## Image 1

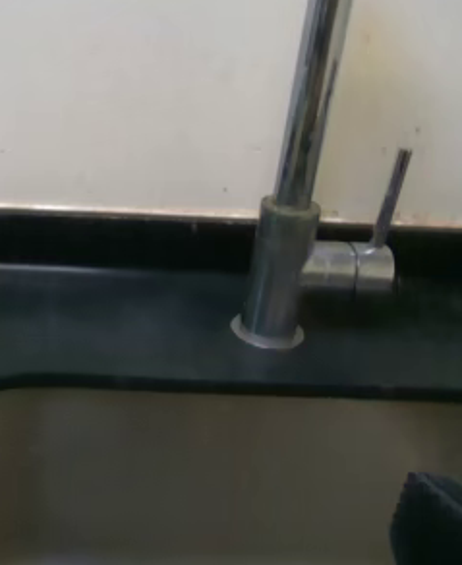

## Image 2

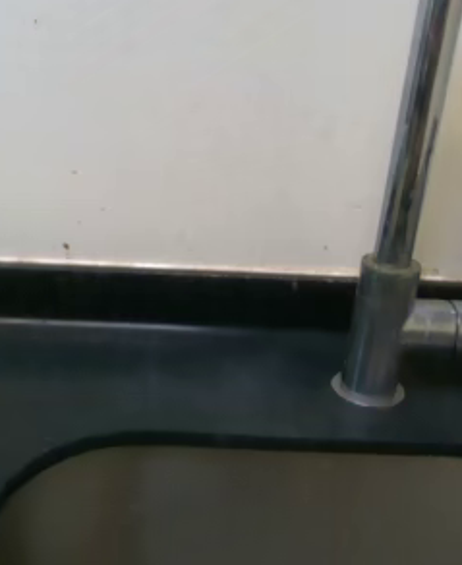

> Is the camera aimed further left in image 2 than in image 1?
yes
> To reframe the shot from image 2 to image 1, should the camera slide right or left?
right
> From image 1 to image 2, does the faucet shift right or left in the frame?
right
